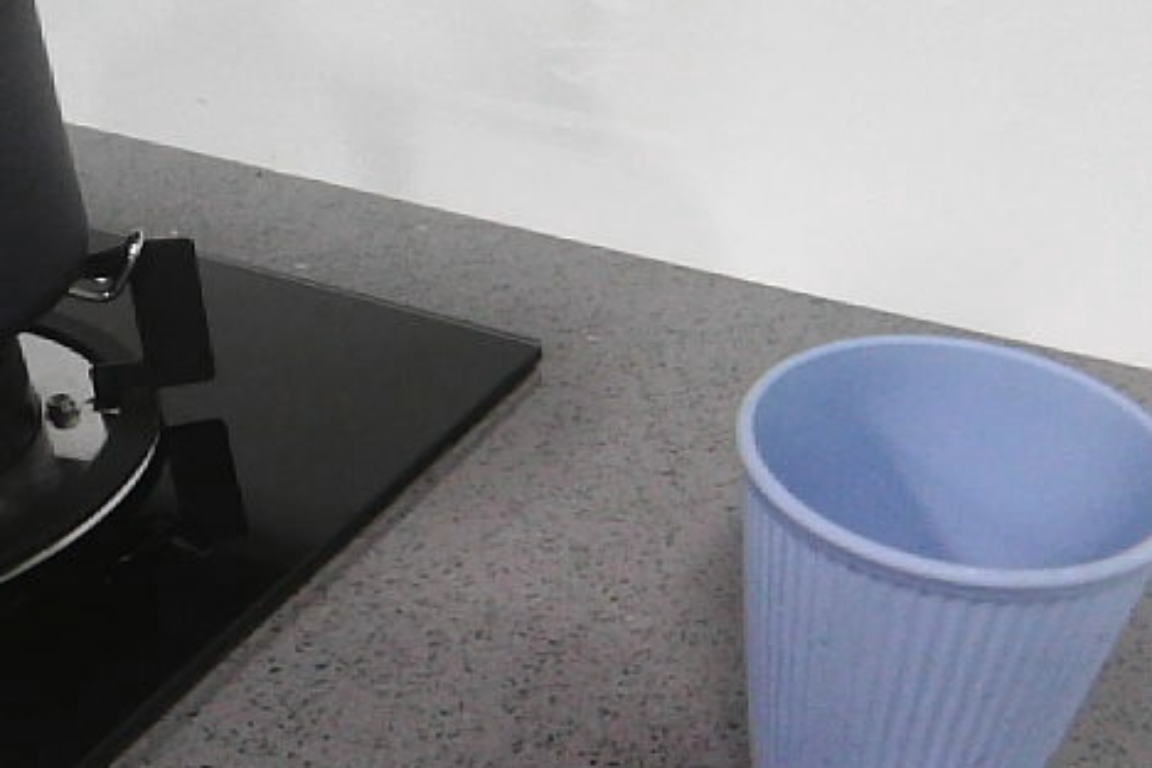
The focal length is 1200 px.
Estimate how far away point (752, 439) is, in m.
0.22
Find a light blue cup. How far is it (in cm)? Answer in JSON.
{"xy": [968, 513], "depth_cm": 27.2}
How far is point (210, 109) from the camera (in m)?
0.58
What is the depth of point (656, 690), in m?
0.32
